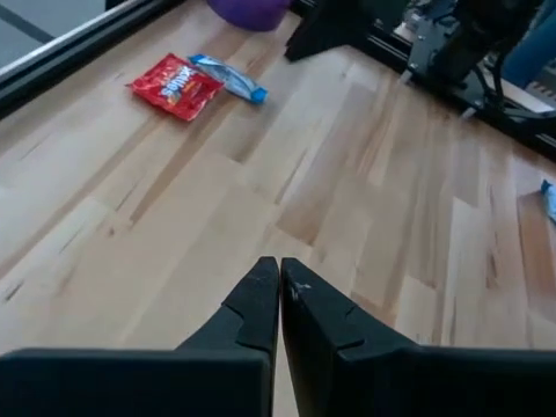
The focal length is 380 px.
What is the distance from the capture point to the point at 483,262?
0.407 metres

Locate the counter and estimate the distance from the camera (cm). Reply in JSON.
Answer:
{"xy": [105, 232], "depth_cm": 26.7}

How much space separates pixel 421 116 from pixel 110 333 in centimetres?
47.5

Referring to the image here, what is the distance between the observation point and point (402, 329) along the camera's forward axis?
1.051 ft

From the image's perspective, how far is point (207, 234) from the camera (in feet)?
0.983

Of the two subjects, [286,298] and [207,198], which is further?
[207,198]

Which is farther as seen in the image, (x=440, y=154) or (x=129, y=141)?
(x=440, y=154)

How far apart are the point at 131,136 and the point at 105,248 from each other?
114 mm

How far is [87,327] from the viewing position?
22.7cm

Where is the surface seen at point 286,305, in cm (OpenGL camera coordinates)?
(0.2, -2.3, -8.8)

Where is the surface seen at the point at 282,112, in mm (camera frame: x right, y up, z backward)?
(3, 107, -424)

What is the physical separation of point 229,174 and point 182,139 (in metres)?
0.056

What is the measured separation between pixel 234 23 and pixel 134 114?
0.229 metres

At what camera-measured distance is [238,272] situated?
0.290 m

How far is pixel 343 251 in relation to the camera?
34.3 centimetres

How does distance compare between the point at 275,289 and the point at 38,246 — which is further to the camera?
the point at 38,246

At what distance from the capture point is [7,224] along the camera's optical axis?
0.792 ft

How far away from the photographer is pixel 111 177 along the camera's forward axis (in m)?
0.294
